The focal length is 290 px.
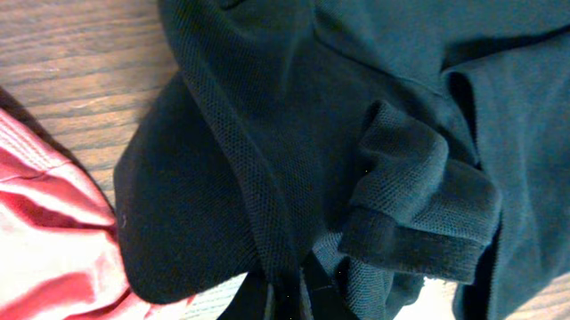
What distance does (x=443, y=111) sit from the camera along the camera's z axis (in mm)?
199

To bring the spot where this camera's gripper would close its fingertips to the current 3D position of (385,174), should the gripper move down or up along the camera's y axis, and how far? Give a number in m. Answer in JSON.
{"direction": "up", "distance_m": 0.028}

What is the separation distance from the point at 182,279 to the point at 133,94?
11.8 centimetres

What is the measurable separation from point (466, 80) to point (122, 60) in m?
0.216

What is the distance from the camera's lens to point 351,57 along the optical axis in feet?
0.601

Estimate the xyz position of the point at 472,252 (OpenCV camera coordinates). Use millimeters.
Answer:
(82, 41, 127)

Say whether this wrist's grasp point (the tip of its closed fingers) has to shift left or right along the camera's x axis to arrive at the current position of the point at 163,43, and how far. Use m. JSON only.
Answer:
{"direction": "left", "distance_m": 0.068}

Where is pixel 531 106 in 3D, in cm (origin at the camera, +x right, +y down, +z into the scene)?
(17.5, -3.9, 20.5)

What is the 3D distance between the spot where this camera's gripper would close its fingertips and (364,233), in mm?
36

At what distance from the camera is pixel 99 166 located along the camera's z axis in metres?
0.168

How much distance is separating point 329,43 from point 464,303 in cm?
22.6

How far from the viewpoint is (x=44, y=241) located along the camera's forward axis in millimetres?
165

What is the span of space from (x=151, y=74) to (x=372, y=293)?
0.532ft

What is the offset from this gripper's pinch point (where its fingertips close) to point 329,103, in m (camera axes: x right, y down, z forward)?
(0.026, -0.067, 0.075)

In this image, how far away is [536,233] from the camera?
22.7 cm

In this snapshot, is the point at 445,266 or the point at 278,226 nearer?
the point at 278,226

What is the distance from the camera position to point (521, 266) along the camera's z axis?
0.743 feet

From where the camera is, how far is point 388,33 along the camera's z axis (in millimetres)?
180

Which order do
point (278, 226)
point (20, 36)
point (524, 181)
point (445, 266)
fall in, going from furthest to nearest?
point (524, 181) > point (20, 36) > point (445, 266) > point (278, 226)

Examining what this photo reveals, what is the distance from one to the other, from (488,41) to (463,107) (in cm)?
4.6

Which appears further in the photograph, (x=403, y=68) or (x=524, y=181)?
(x=524, y=181)

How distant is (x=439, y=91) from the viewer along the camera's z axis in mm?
197

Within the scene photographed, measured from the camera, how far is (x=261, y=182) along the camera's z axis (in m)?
0.086

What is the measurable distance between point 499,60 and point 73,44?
0.262 meters

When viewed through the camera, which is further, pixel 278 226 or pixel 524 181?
pixel 524 181

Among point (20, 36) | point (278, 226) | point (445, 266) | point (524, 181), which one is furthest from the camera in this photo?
point (524, 181)

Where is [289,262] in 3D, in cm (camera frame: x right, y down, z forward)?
(0.0, 2.9, 8.1)
